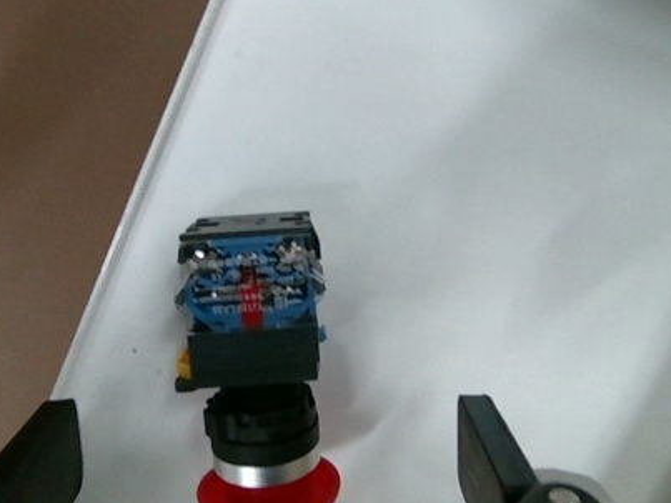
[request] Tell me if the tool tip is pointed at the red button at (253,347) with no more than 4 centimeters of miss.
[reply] Yes
